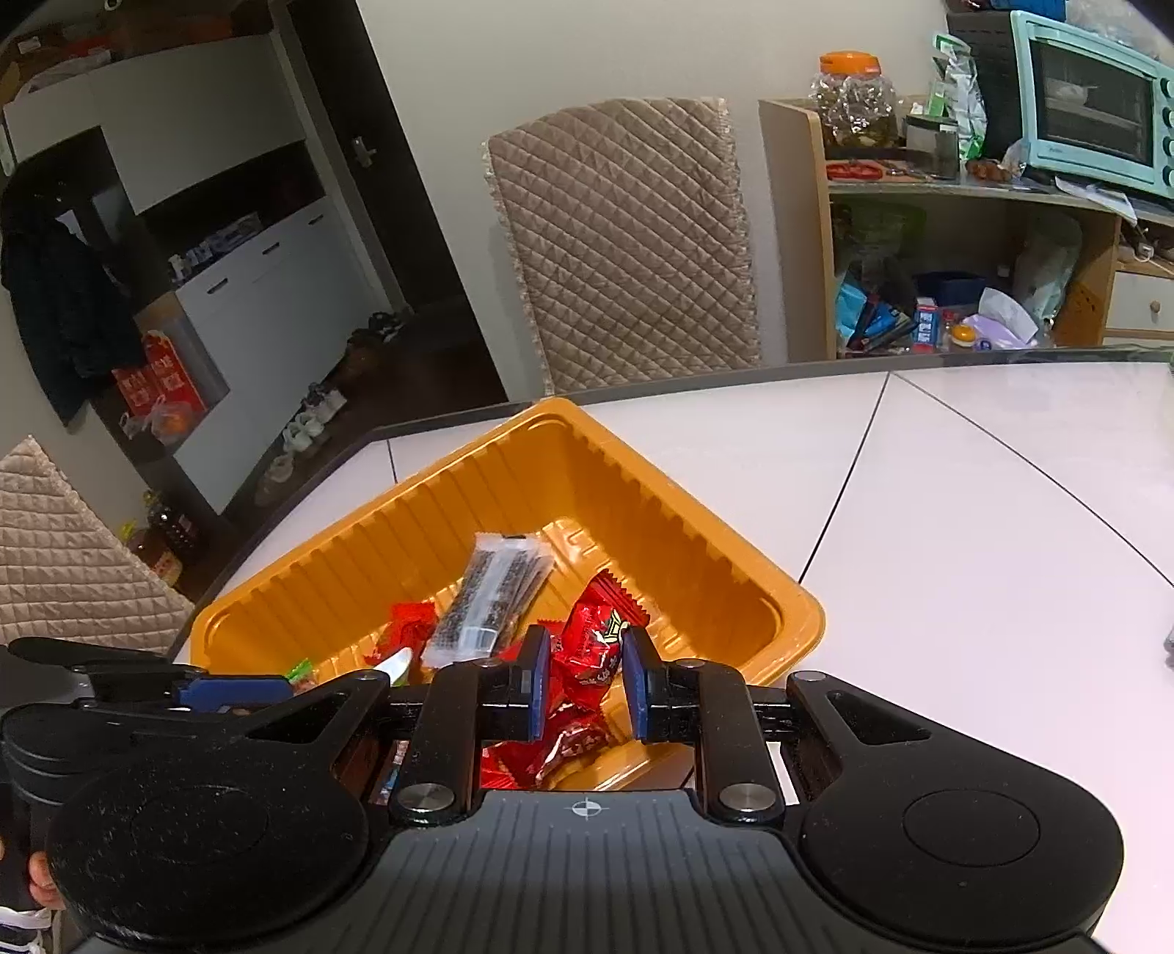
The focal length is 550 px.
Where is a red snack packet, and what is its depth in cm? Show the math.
Location: (605, 610)
Opposite edges: (572, 676), (625, 591)
Apparent span = sqrt((625 - 572)^2 + (676 - 591)^2) = 100 px
True span: about 2.7 cm
Depth = focal length * true span / apparent span = 550 * 2.7 / 100 = 14.8 cm
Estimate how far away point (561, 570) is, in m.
0.312
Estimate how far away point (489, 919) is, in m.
0.039
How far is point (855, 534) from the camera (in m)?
0.279
